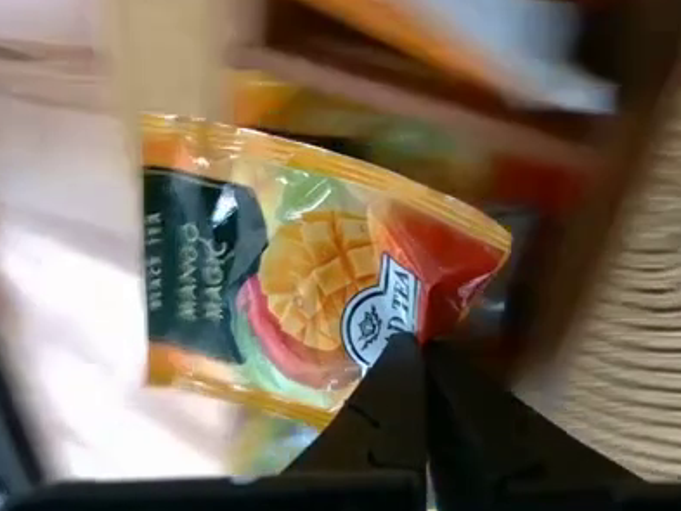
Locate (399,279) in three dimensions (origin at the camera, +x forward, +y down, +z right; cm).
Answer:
(10.8, 0.5, 1.1)

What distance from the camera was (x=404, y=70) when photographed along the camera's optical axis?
0.419 ft

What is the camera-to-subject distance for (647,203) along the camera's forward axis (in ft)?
0.387

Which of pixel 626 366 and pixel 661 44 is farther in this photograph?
pixel 626 366

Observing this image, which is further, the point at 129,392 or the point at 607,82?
the point at 129,392

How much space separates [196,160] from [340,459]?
0.077 meters

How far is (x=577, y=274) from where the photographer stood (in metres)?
0.130

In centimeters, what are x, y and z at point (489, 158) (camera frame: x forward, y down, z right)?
(12.4, -2.2, 3.4)

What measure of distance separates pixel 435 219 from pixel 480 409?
4.1 centimetres

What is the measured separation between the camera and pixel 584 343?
0.140 m

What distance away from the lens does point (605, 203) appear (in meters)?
0.120

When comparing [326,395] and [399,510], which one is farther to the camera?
[326,395]

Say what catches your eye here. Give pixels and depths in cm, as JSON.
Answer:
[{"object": "orange-and-green mango tea sachet", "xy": [304, 286], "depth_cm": 11.6}]

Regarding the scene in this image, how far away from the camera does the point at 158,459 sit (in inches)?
12.66

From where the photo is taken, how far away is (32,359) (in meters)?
0.363

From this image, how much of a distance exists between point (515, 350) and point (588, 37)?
7.7cm

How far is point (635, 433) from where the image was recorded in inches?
5.55

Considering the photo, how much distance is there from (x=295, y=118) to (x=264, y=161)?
3.5 cm
